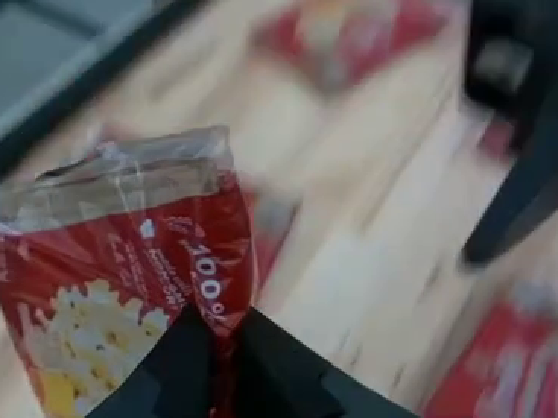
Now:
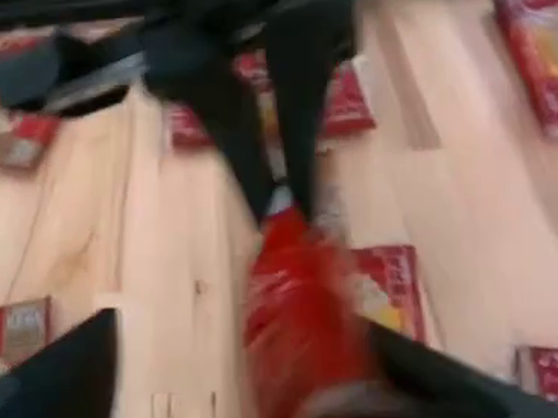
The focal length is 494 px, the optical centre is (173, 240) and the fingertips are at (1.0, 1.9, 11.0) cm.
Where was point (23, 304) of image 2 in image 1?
[277, 195]
